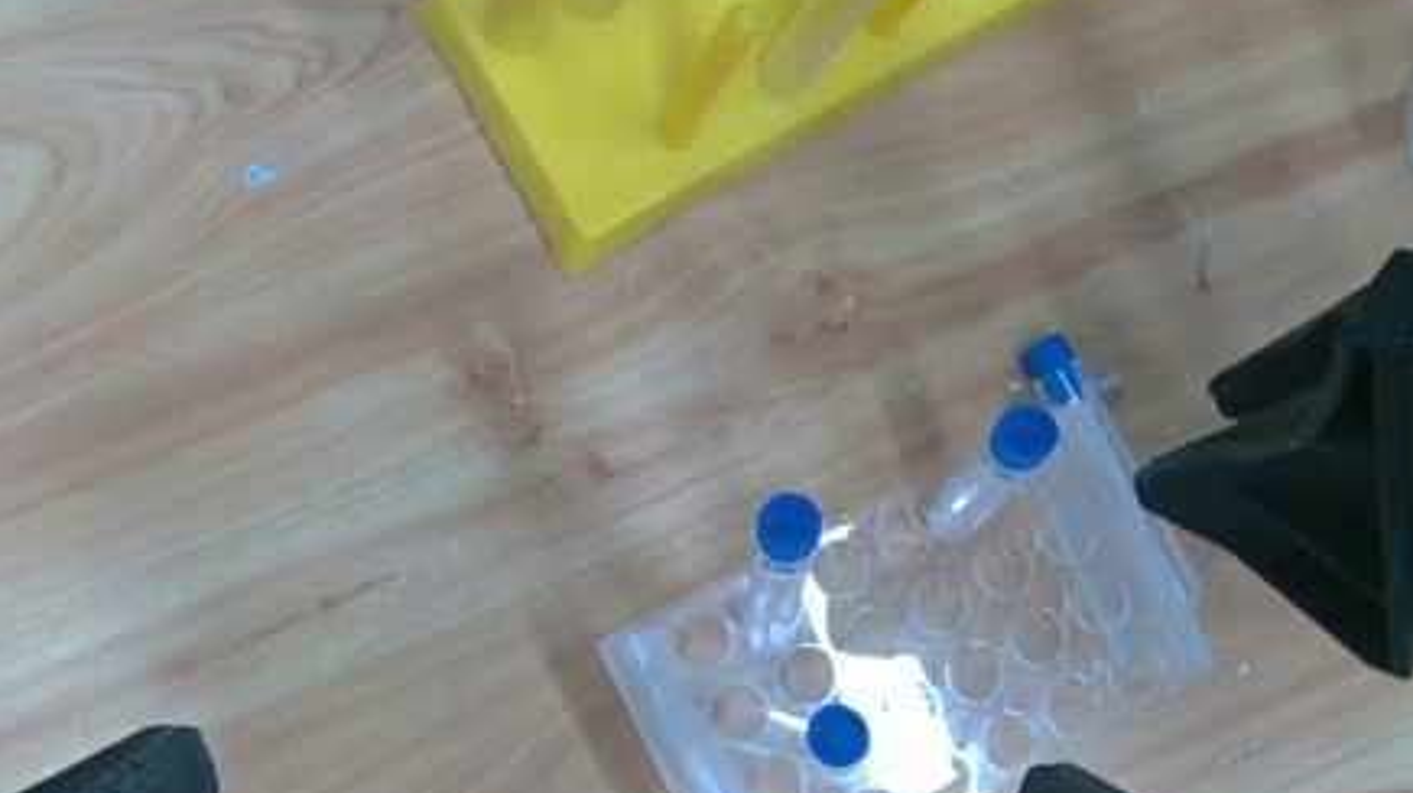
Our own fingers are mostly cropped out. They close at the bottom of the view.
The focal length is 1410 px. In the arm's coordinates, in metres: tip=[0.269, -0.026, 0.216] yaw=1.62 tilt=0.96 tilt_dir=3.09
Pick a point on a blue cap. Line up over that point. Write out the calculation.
Blue cap: at (794, 524)
Where the gripper would land: (488, 729)
Gap right in the picture ≈ 0.054 m
Gap up in the picture ≈ 0.043 m
Picture right, in the arm's axes = (cos(yaw), sin(yaw)) = (cos(1.62), sin(1.62)) = (-0.049, 0.999)
Picture up, in the arm's axes = (-sin(yaw), cos(yaw)) = (-0.999, -0.049)
Move = gap right * picture right + gap up * picture up = 0.054 * (-0.049, 0.999) + 0.043 * (-0.999, -0.049) = (-0.046, 0.052) m
New position = tip + move = (0.269, -0.026) + (-0.046, 0.052) = (0.223, 0.026) m
Distance to move = sqrt((-0.046)^2 + 0.052^2) = 0.069 m
Lined up before the move (within 0.02 m)? 0.069 >= 0.02, so no
